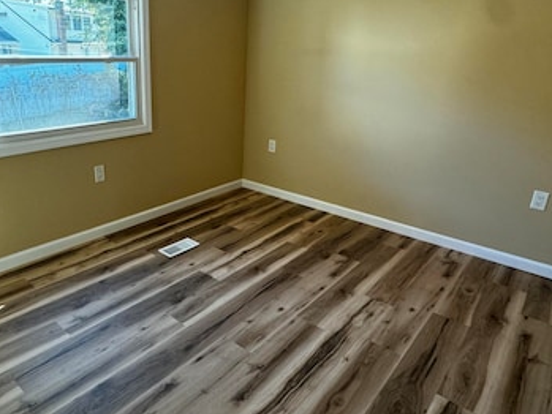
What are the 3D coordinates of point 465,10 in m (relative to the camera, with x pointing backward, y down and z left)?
(-2.77, -1.31, -1.20)

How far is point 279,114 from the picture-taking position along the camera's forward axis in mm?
3791

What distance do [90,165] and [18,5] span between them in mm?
1114

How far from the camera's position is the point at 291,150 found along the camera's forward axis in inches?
151

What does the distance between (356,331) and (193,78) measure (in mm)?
2319

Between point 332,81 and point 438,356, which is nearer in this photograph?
point 438,356

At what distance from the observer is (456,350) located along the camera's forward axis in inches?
86.2

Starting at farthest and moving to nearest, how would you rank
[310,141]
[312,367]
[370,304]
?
[310,141] → [370,304] → [312,367]

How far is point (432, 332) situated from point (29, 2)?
295 cm

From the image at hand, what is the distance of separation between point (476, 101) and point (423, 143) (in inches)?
17.2

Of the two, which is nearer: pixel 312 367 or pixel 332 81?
pixel 312 367

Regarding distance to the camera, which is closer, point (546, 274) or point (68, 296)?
point (68, 296)

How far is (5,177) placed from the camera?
2247 millimetres

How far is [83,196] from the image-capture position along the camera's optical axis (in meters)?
2.73

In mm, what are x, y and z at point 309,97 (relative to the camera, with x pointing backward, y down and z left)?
(-3584, -991, -254)

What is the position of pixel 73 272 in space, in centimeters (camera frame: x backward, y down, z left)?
(-246, 42, 133)

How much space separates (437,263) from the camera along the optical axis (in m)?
3.03

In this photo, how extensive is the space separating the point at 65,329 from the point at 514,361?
7.19 ft

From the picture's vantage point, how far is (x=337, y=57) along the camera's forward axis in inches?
132

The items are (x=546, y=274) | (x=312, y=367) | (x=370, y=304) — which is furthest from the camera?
(x=546, y=274)

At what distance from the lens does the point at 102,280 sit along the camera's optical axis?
7.90 feet

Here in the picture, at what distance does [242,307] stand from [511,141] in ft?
6.68

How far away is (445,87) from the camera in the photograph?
9.79ft
